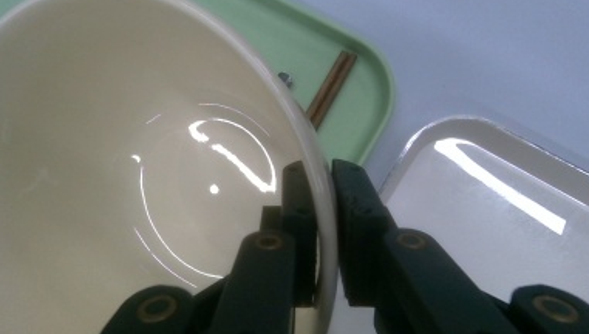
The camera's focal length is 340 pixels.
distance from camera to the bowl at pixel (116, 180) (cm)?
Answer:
Roughly 16.6 cm from the viewpoint.
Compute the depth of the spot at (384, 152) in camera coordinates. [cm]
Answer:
19.4 cm from the camera.
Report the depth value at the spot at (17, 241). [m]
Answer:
The spot at (17, 241) sits about 0.143 m away.
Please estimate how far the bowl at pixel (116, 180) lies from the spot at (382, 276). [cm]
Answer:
roughly 14.5 cm
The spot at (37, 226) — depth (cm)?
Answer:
It's about 15.2 cm away.
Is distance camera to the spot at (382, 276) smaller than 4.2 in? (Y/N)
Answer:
Y
